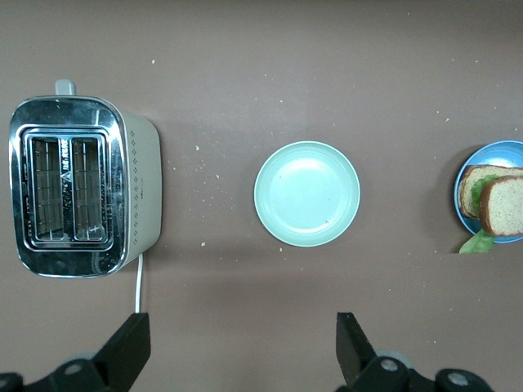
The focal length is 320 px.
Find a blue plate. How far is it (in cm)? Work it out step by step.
Pixel: (307, 184)
Edge pixels: (254, 193), (359, 193)
Apparent size = 359 - 254 = 105 px
Actual size ≈ 19.9 cm
Distance from the camera = focal length × actual size / apparent size = 320 × 19.9 / 105 = 60.6 cm
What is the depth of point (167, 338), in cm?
63.1
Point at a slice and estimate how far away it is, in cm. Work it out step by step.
Pixel: (502, 195)
Edge pixels: (501, 177), (501, 236)
Apparent size = 236 - 177 = 59 px
Actual size ≈ 10.4 cm
Distance from the camera = focal length × actual size / apparent size = 320 × 10.4 / 59 = 56.4 cm
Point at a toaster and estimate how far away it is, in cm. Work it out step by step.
Pixel: (84, 155)
Edge pixels: (83, 96), (88, 276)
Apparent size = √((88 - 83)² + (276 - 96)²) = 180 px
Actual size ≈ 24.0 cm
Distance from the camera = focal length × actual size / apparent size = 320 × 24.0 / 180 = 42.7 cm
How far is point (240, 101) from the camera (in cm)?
59.3
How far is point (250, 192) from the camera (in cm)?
61.0
